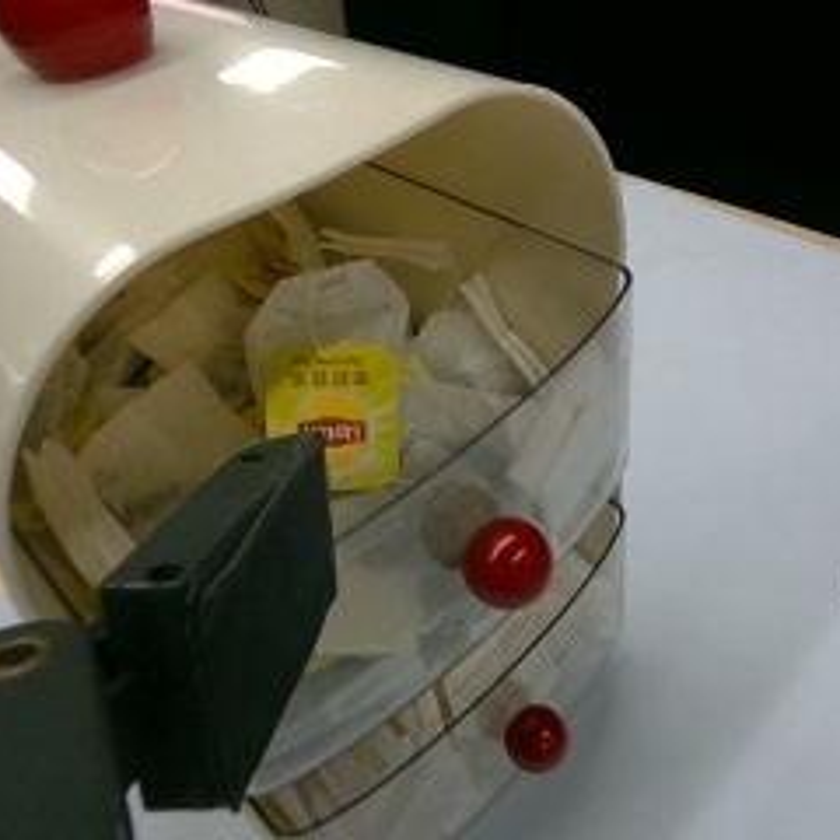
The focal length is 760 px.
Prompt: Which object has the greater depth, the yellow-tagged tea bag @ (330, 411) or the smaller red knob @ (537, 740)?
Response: the smaller red knob

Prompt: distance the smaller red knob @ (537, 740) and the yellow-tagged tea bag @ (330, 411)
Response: 10 centimeters

